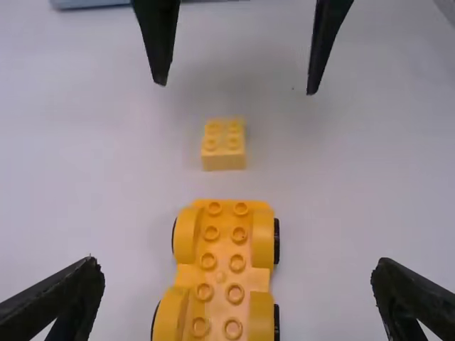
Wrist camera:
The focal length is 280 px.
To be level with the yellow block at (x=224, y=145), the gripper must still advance 120 mm.
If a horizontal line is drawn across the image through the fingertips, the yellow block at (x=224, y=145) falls above it.
